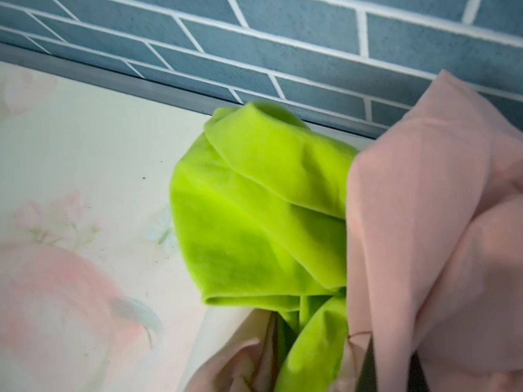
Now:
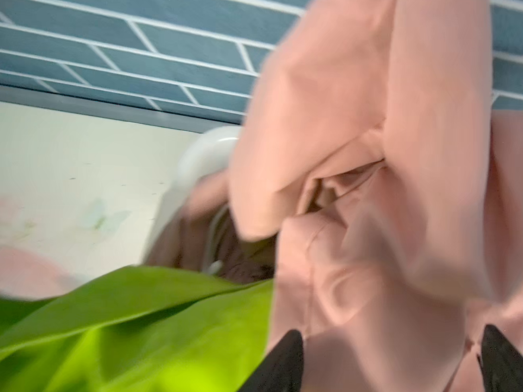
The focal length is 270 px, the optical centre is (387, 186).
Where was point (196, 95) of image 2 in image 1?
[283, 87]
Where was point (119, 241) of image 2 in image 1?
[181, 263]
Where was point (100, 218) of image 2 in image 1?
[165, 230]
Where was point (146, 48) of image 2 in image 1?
[235, 19]
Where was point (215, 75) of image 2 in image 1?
[313, 60]
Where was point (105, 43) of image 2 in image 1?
[189, 13]
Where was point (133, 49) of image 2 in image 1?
[219, 21]
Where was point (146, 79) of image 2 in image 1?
[231, 64]
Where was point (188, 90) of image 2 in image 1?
[276, 79]
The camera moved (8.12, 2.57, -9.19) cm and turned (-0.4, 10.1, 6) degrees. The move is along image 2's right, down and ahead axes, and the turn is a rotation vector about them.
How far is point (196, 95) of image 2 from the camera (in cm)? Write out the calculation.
Match in image 1: (283, 87)
Lens distortion: small, but non-square pixels can throw off triangulation
Depth by eye ≈ 32.6 cm
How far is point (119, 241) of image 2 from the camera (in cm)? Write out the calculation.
Match in image 1: (181, 263)
Lens distortion: small
Without the rotation = (181, 263) rotated by (0.4, -10.1, -6) degrees = (105, 301)
Parallax in y = 301 - 241 = 60 px
Pixels from centre = 301 - 186 = 115 px
Depth = (focal length * move down - pixels from centre * move ahead) / parallax = (270 * 2.57 - 115 * (-9.19)) / 60 = (693.9 - (-1056.85)) / 60 = 1750.75 / 60 = 29.2 cm
